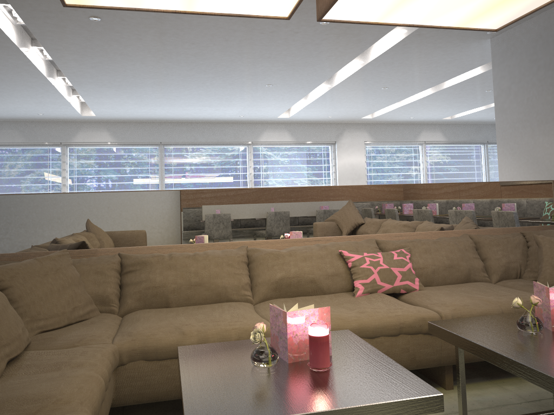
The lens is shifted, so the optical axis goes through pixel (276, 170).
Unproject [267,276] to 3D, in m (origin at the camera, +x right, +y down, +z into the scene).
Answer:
(-0.05, 0.58, 2.57)

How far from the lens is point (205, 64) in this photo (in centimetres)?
543

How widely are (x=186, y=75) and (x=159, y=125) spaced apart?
136 inches

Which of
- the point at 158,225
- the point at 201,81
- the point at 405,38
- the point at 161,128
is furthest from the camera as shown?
the point at 161,128

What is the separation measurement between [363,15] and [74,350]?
2.10 metres

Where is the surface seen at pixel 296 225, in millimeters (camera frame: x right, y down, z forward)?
(123, 347, 2979)

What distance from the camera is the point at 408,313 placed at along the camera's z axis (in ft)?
7.30

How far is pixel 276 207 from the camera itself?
2.96 metres

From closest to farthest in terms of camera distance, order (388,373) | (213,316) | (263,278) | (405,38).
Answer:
(388,373) < (213,316) < (263,278) < (405,38)

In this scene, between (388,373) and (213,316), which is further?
(213,316)

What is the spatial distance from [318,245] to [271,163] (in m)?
7.05

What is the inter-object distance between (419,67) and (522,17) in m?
3.29

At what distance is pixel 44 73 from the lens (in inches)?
224

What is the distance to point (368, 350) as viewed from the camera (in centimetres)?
161

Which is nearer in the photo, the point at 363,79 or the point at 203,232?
the point at 203,232

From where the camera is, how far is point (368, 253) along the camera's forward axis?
270 centimetres

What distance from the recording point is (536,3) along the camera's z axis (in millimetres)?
2489

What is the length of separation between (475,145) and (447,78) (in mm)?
4966

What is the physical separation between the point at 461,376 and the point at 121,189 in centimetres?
811

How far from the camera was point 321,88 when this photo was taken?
23.8ft

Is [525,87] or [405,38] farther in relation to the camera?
[405,38]

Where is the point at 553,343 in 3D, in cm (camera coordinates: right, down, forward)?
(93, 59, 162)

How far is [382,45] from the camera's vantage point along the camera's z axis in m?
5.23
